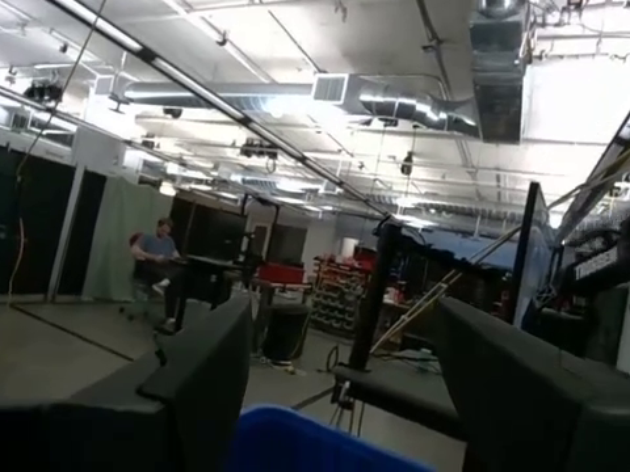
Which would the camera see as farther away: the spot at pixel [444, 188] or the spot at pixel [40, 95]? spot at pixel [444, 188]
Quick one: depth of the spot at pixel [341, 45]? Report lengths in m. A rough figure will do. 3.3
Where along the depth axis is the spot at pixel [26, 375], counting from the camera? Report lengths in m. A rough figure will do. 2.6
what is distance of the spot at pixel [578, 109] to the camera
Report lengths in m. A rough figure will do. 3.2
Depth reading at the spot at pixel [519, 96]? Report lengths in m. A rough figure will do. 2.9
What is the Euclidean distance between the spot at pixel [473, 365] and the spot at pixel [341, 45]? Report lengths in m. A rough figure will do. 3.5
If you stretched a string from the spot at pixel [40, 95] straight to the spot at pixel [578, 109], how long would it be? Report lengths in m. A rough figure will do. 5.0
